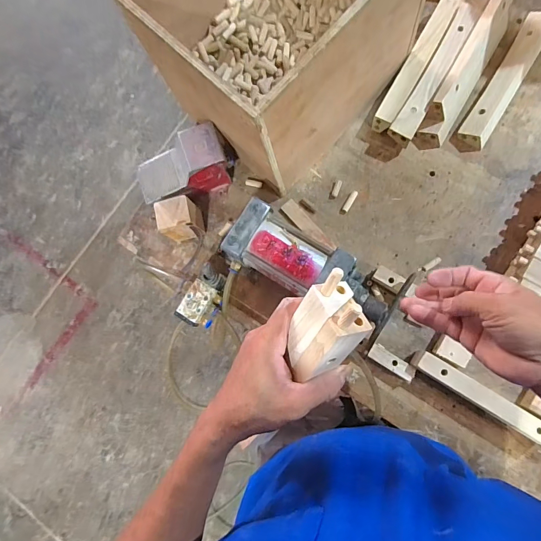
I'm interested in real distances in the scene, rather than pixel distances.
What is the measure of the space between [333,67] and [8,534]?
6.293 feet

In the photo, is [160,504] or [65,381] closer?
[160,504]

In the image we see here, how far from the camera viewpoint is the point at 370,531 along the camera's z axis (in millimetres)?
262

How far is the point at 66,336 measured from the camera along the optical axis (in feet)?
5.061

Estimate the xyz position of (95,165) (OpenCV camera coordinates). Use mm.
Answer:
(-747, -447, 1677)

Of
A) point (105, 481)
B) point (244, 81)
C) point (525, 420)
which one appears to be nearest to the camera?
point (525, 420)

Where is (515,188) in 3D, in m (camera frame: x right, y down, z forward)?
(0.412, -0.136, 0.601)

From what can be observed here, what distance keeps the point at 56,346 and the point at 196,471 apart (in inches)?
57.23

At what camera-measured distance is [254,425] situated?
1.049ft

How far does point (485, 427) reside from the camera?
53.6 centimetres

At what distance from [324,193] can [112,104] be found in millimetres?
1441

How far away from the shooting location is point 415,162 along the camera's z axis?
634 mm

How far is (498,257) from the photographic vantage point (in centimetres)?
58.2

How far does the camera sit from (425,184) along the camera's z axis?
24.59 inches

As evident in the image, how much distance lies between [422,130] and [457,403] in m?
0.455

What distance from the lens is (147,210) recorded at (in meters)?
0.679

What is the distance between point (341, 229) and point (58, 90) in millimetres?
1723

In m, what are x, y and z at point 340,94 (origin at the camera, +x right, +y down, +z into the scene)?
(0.104, -0.253, 0.548)

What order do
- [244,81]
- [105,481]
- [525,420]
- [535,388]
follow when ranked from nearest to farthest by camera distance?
[535,388]
[525,420]
[244,81]
[105,481]

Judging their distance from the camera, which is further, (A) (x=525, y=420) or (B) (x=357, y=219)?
(B) (x=357, y=219)

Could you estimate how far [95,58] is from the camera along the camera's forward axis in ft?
5.702

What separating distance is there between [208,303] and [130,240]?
0.650 feet
